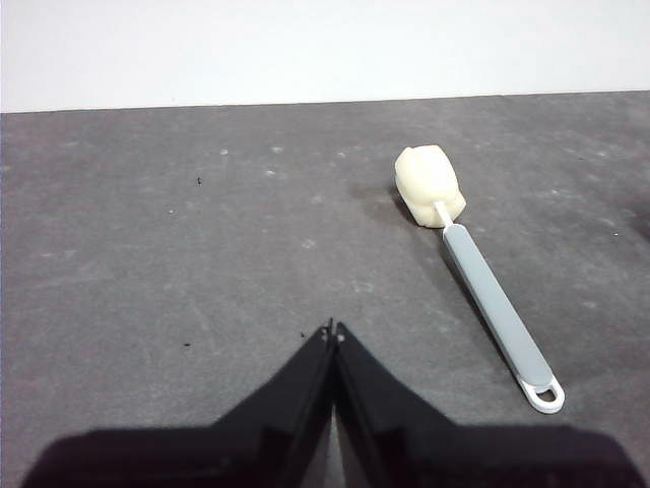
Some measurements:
The distance from the camera to the handle at (533, 373) is 0.263m.
